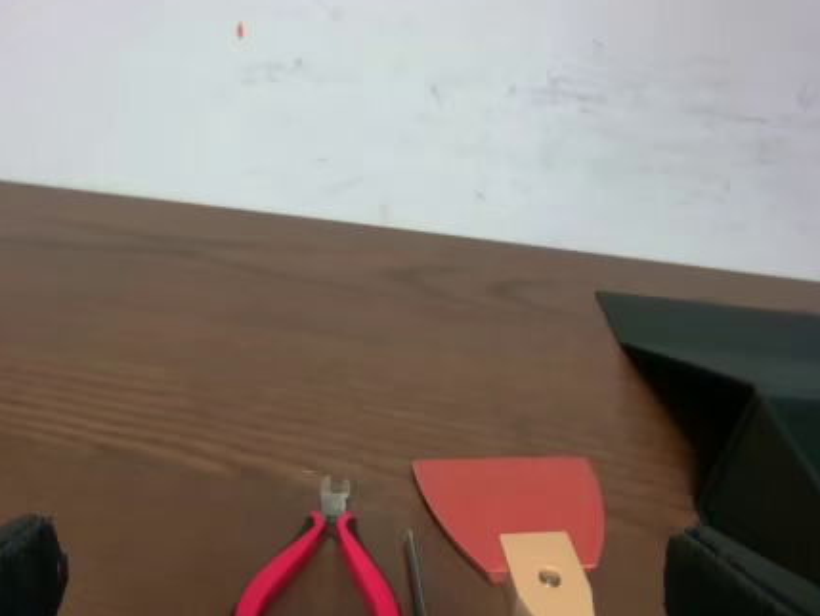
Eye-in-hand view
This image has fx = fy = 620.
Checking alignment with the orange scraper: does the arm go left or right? right
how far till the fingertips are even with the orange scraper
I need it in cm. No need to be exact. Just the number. 17
